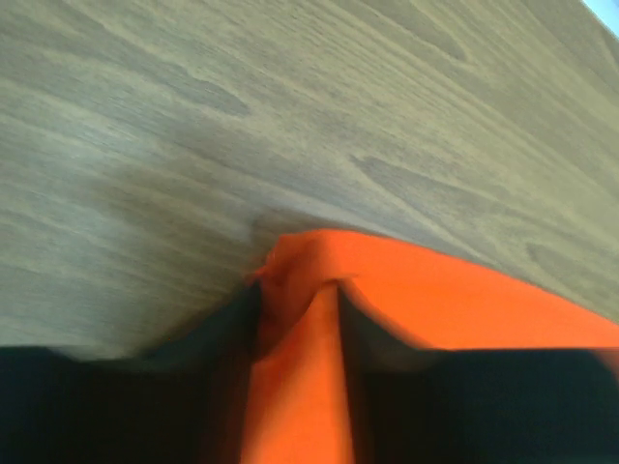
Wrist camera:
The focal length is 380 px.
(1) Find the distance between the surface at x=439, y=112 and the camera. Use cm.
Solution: 18.6
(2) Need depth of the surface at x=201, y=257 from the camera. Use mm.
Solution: 152
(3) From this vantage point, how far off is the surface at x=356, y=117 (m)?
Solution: 0.170
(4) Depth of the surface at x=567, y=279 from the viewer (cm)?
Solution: 23.4
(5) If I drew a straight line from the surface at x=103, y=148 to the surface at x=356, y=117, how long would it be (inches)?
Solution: 4.1
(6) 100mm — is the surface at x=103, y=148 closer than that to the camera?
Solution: No.
